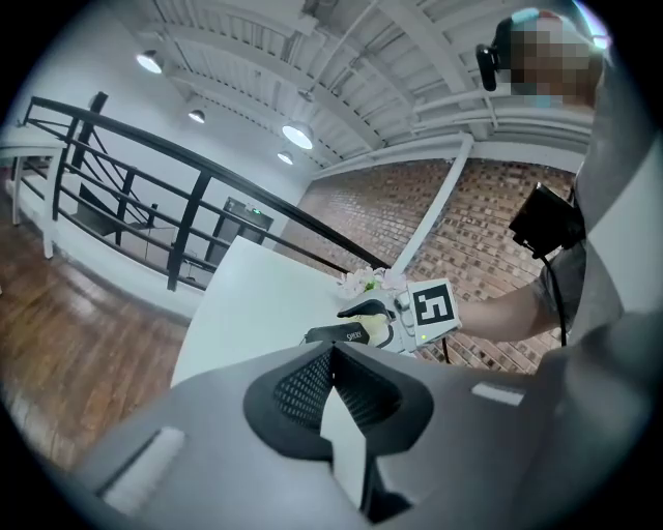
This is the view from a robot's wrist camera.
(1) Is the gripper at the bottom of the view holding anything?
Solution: It doesn't appear to be holding anything.
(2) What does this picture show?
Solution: A fisheye view from a gripper shows a white table, a person wearing a gloved device with a black-and-white marker, a black railing, a wooden floor and a brick wall.
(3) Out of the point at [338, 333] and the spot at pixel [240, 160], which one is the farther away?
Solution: The spot at pixel [240, 160], by depth.
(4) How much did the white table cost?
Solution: The photo can't show what the table cost.
